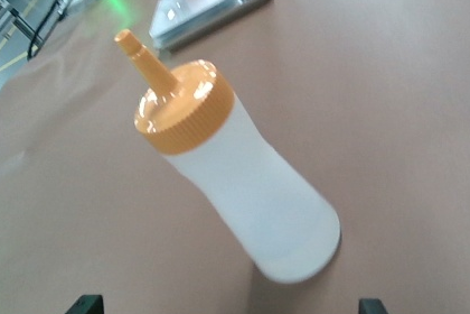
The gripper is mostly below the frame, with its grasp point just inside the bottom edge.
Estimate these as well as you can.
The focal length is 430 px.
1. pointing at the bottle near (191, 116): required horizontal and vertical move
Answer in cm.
2.3 centimeters left, 7.0 centimeters up.
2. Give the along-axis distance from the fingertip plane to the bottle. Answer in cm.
5.3 centimeters.
